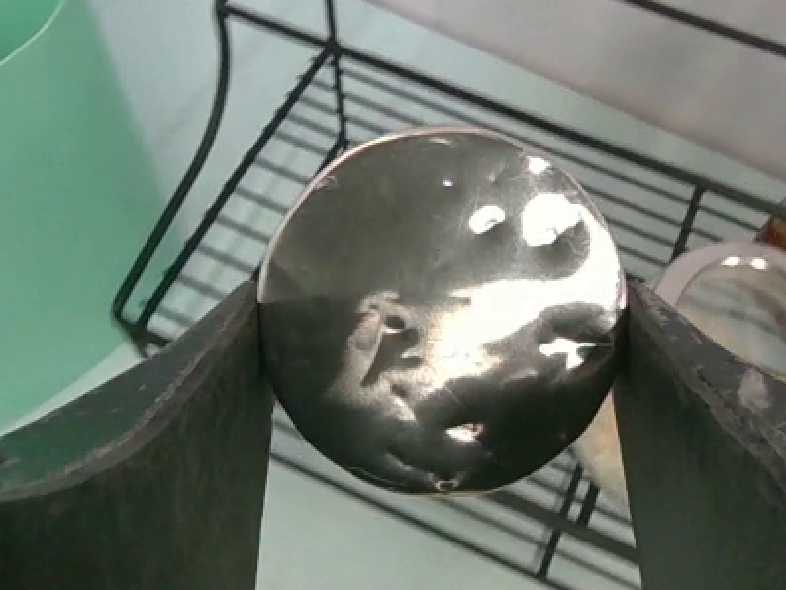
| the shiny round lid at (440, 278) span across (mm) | 54 |
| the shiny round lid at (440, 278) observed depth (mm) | 128 |
